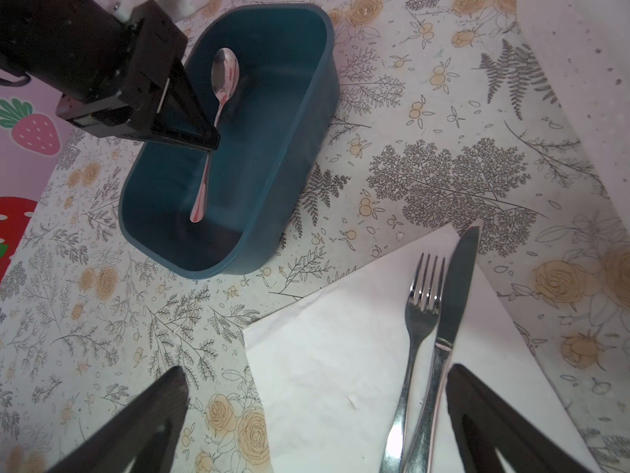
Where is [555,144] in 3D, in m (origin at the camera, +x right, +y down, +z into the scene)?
(0.180, -0.065, 0.195)

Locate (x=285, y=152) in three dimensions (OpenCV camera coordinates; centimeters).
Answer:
(-2.2, -5.9, 19.8)

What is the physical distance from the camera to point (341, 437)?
19.8cm

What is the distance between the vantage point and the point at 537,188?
192mm

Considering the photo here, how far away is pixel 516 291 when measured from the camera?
0.599 ft

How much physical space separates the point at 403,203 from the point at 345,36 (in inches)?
7.85

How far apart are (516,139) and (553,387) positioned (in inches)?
6.47

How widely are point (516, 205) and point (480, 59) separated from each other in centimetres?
13.1

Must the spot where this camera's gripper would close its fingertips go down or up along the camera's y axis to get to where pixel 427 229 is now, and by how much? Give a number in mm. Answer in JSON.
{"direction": "up", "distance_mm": 54}

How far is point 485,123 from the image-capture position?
0.216 m

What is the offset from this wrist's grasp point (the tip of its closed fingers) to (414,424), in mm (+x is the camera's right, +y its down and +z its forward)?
(68, 72, 89)

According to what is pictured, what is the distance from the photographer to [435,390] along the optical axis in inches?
7.20

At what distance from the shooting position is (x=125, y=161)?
1.264ft

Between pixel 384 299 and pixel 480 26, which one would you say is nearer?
pixel 384 299

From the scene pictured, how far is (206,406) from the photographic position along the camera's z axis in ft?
0.808

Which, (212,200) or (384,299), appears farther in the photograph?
(212,200)

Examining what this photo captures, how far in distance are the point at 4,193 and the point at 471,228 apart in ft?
2.303

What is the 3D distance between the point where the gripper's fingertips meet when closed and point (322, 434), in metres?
0.141

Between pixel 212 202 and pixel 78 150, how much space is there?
0.324 m

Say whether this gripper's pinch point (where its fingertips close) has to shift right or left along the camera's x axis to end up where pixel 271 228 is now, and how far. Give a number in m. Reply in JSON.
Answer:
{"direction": "left", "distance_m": 0.036}

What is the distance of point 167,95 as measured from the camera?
0.197 m

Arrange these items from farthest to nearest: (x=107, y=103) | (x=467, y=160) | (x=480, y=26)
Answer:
(x=480, y=26), (x=467, y=160), (x=107, y=103)

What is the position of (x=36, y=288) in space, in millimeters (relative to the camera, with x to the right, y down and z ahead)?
(-401, 70, 385)

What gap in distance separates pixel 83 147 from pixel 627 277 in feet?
2.159

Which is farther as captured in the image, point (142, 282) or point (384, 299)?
point (142, 282)

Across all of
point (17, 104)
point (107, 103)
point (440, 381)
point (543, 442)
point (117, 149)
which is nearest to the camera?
point (543, 442)

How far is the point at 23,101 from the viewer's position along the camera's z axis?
45.3 centimetres
